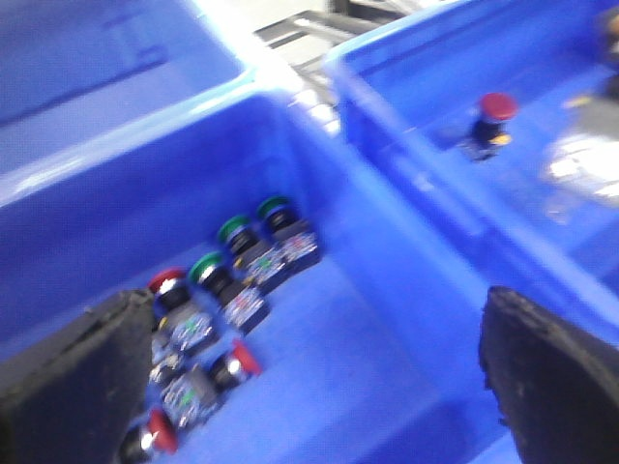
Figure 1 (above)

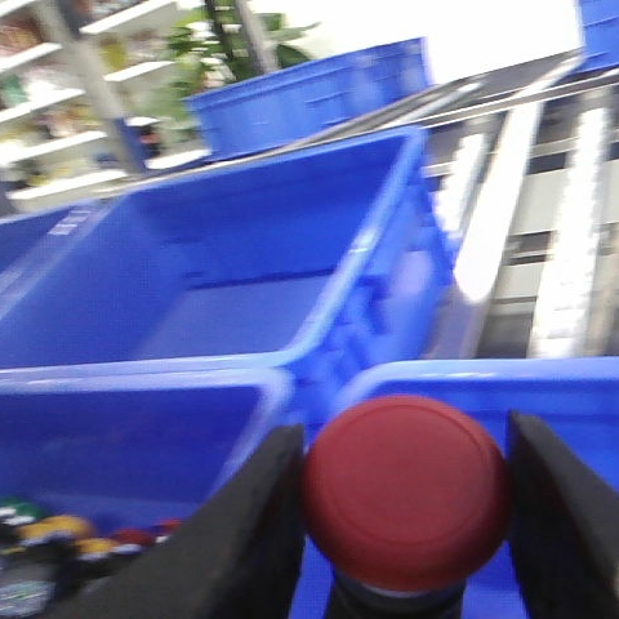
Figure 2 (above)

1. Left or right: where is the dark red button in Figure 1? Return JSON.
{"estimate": "right"}
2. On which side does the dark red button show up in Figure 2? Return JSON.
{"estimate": "right"}
